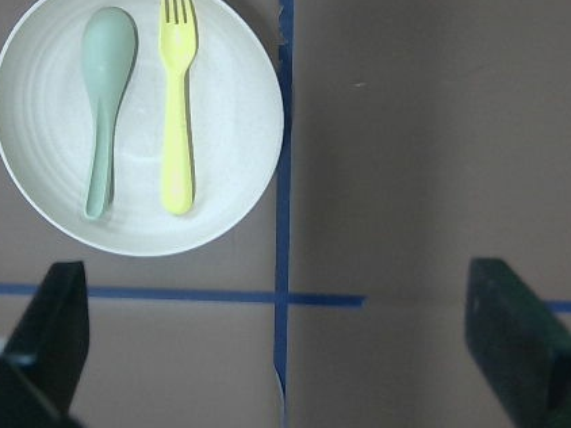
The alignment correction needed for the fork at (179,33) in the tool frame is 2.0 inches to the left and 1.7 inches up.
The straight-line distance between the gripper tips and the grey-green spoon at (108,44) is 11.6 inches.
From the hand's current position, the plate at (39,107) is to the left.
